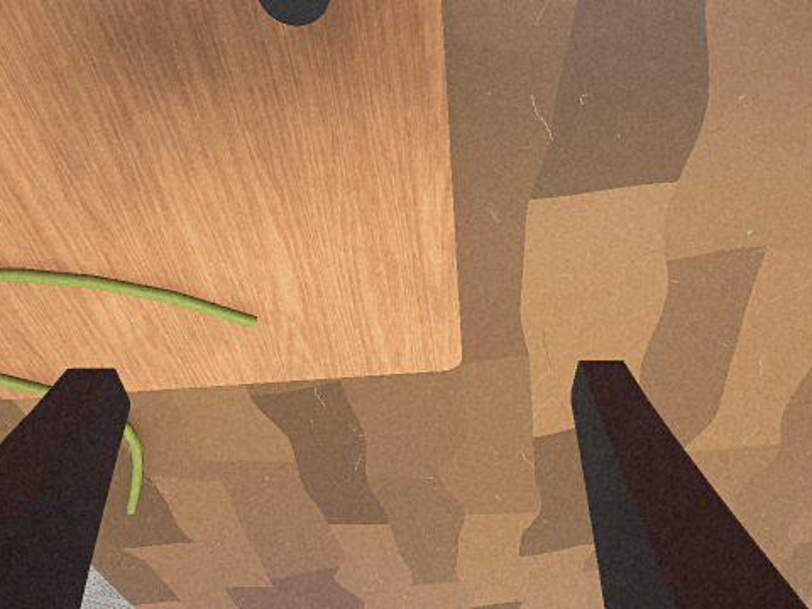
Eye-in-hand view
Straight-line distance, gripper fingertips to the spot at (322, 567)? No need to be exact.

around 0.44 m

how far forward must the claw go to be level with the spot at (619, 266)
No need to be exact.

around 0.15 m

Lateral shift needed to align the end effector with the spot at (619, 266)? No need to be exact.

right: 0.10 m

